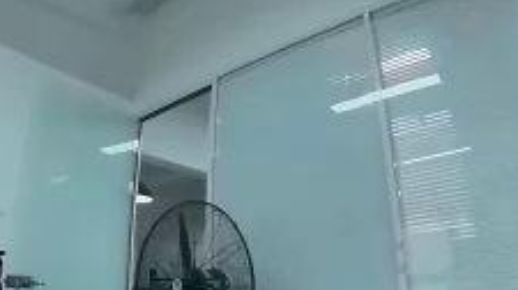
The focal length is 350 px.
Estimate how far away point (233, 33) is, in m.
2.31
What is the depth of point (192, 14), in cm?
267.0
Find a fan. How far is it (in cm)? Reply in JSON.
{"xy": [194, 272], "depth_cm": 148.3}
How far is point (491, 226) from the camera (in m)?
1.23
